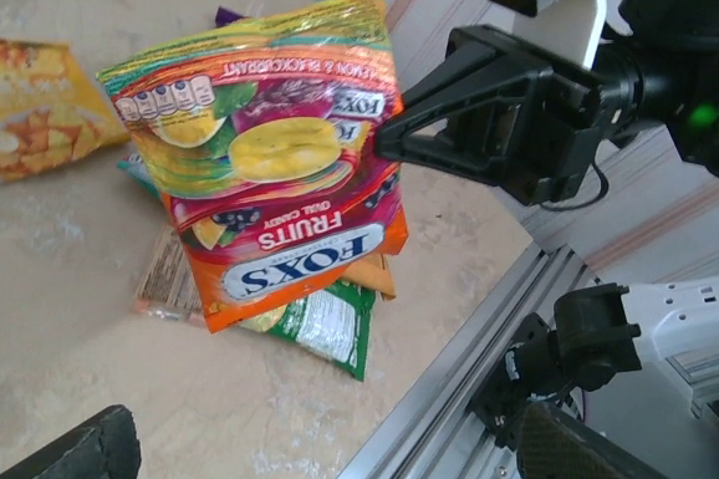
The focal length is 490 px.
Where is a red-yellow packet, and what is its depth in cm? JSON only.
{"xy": [253, 116], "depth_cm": 21.6}
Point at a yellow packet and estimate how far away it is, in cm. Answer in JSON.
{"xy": [29, 112], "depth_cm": 42.8}
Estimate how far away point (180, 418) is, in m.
0.37
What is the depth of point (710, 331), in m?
0.42
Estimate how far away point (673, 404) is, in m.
0.70
